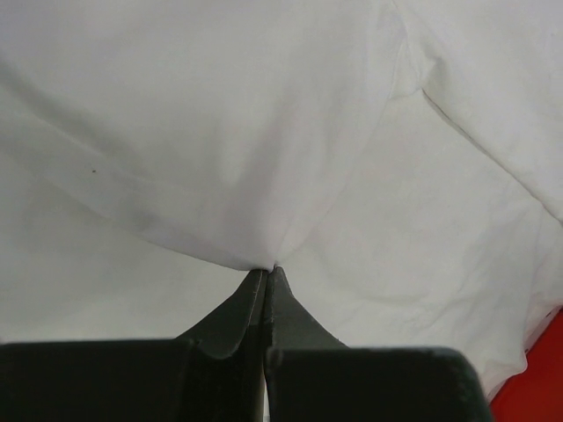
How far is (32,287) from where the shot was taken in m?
0.165

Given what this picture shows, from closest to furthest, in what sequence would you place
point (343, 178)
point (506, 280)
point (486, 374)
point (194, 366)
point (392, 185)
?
1. point (194, 366)
2. point (343, 178)
3. point (392, 185)
4. point (506, 280)
5. point (486, 374)

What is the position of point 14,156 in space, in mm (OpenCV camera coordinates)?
(-115, -24, 143)

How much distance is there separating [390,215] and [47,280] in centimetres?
20.7

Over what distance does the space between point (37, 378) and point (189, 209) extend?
0.150 meters

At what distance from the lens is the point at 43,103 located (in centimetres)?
14.2

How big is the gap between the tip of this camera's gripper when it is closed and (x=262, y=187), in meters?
0.053

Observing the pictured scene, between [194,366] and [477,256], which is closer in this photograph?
[194,366]

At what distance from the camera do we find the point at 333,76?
181mm

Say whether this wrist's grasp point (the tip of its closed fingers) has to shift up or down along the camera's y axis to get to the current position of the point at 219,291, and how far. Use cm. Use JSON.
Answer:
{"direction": "down", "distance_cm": 2.3}

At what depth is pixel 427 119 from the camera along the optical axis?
8.78 inches

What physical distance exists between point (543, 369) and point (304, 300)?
1.139 ft

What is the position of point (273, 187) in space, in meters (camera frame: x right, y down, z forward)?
(-0.008, -0.014, 0.186)

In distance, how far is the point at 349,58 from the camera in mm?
180

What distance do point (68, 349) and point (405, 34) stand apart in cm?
21.4

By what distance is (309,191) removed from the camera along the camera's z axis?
19.7cm

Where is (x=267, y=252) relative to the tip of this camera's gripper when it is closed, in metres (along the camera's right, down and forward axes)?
(-0.003, -0.002, 0.050)

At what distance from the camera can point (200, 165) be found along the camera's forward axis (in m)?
0.173

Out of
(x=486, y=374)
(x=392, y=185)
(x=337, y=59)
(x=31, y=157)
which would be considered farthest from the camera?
(x=486, y=374)

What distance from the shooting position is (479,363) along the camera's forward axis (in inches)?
14.92

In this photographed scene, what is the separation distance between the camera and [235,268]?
19.8 cm

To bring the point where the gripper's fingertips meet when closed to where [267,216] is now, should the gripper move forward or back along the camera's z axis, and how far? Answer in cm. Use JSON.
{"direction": "forward", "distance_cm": 4.3}

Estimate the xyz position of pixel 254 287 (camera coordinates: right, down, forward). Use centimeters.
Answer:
(-1.0, 2.4, 11.0)

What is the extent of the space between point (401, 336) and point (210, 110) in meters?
0.249

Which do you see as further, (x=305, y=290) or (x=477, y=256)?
(x=477, y=256)

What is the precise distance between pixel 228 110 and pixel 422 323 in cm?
25.3

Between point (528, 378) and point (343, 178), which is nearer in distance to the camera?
point (343, 178)
